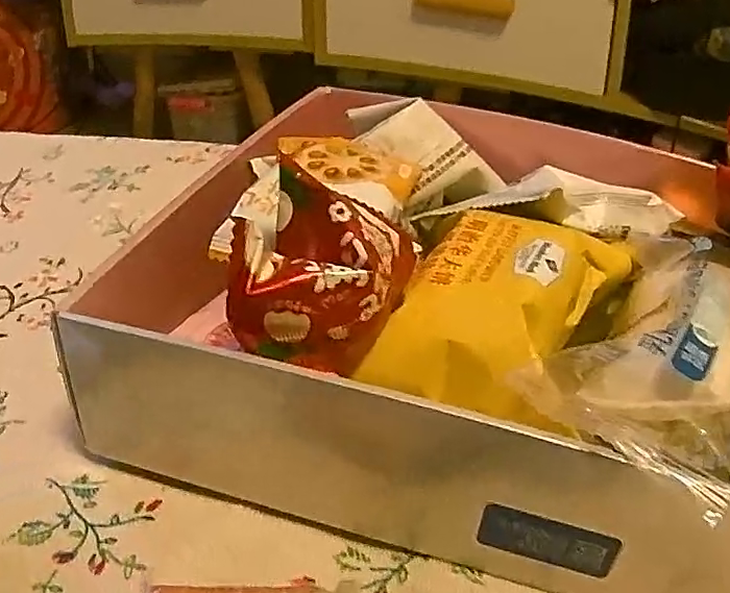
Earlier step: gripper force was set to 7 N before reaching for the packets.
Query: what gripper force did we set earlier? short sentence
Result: The gripper force was set to 7 N.
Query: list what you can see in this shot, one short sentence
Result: An open box of wrapped snack packets sits on a floral tablecloth, with white-fronted drawers behind it.
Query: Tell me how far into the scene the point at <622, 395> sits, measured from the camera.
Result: It's about 0.159 m away.
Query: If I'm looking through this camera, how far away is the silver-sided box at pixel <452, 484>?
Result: Maybe 0.163 m.
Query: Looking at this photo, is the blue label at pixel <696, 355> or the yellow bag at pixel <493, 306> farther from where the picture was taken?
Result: My answer is the yellow bag.
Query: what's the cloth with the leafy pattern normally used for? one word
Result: Covering
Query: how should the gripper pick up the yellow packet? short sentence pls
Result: Grip it gently and lift slowly so the wrapper doesn't tear and the contents don't get crushed.
